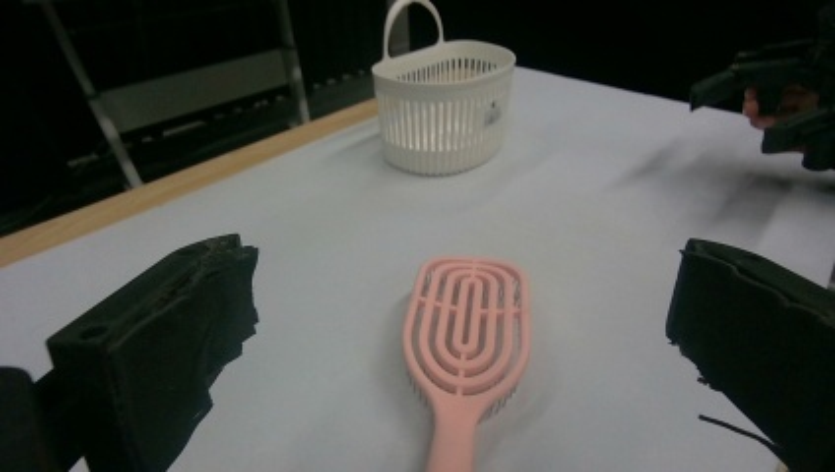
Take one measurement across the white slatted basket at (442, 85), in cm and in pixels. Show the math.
Real size ≈ 13.7 cm
Opposite edges: (375, 80), (508, 99)
Apparent size = sqrt((508 - 375)^2 + (99 - 80)^2) = 134 px
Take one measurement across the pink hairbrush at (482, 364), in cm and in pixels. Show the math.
Real size ≈ 6.4 cm
Opposite edges: (408, 364), (526, 364)
Apparent size = 526 - 408 = 118 px
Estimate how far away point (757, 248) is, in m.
0.350
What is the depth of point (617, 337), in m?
0.285
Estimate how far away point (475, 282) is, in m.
0.284
